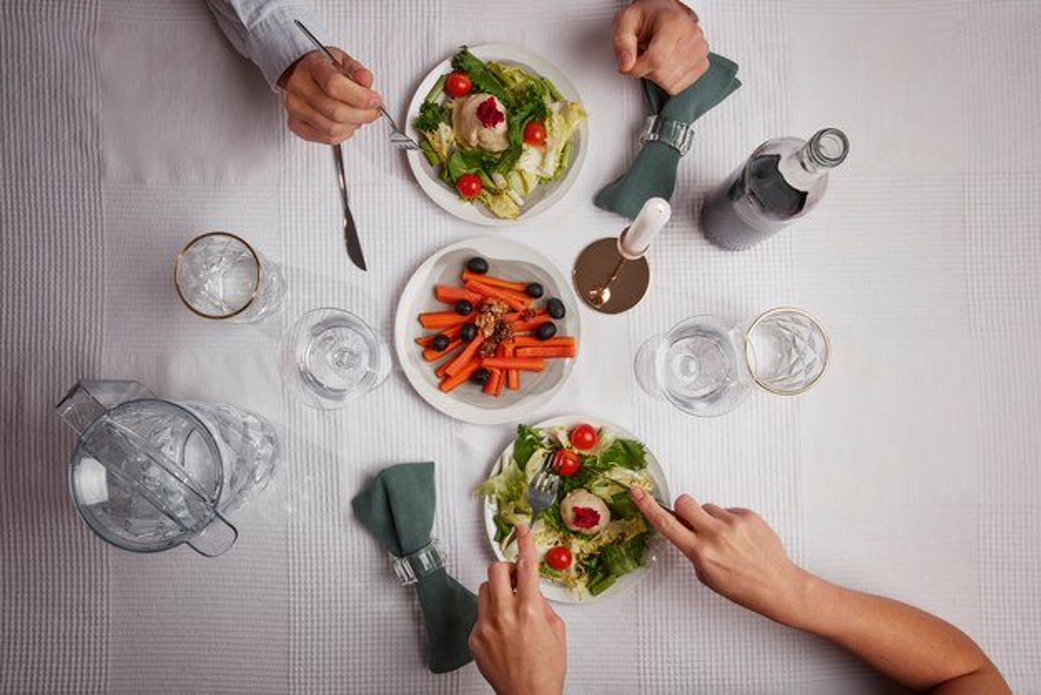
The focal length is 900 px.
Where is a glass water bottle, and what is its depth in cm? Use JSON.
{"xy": [772, 188], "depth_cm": 92.3}
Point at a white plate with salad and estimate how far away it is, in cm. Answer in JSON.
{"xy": [582, 506], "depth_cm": 95.9}
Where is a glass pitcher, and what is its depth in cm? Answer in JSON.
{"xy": [163, 466], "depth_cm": 85.1}
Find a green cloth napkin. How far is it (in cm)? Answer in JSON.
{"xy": [409, 534], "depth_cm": 97.5}
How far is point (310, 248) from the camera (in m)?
1.02
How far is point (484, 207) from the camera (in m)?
1.01
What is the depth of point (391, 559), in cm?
100.4
